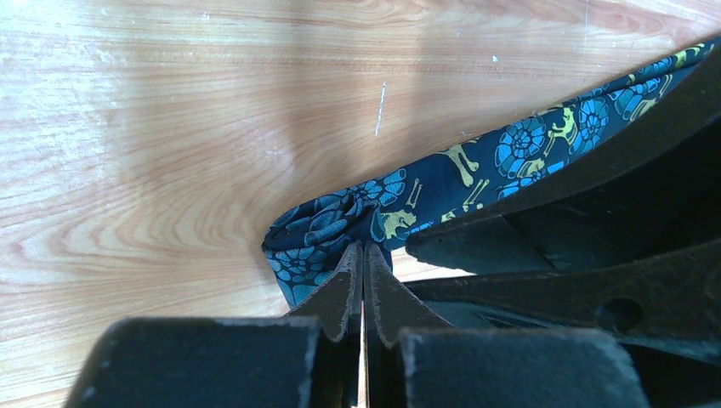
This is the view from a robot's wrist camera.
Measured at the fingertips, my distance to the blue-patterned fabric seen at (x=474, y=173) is eight centimetres.
